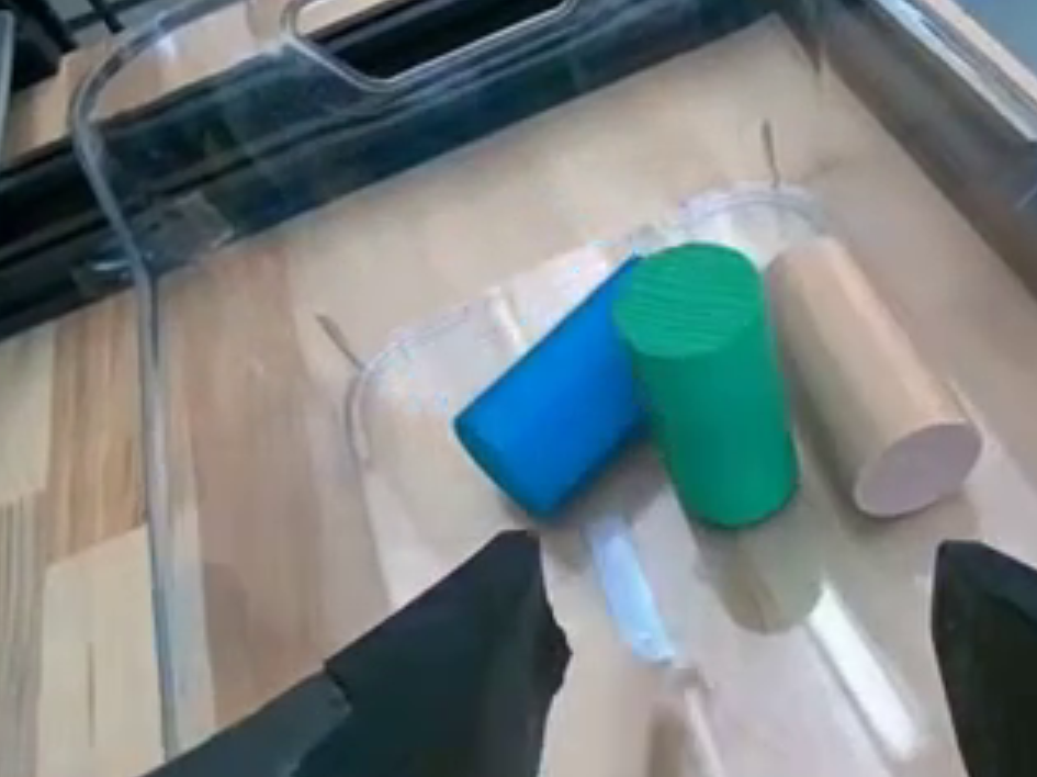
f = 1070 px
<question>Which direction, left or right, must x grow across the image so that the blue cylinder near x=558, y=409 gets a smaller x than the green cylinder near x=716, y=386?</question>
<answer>Right</answer>
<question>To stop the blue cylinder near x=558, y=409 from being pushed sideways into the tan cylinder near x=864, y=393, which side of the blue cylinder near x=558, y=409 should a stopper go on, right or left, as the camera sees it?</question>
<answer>Right</answer>
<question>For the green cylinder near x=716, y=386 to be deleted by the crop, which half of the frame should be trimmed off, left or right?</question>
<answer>Right</answer>
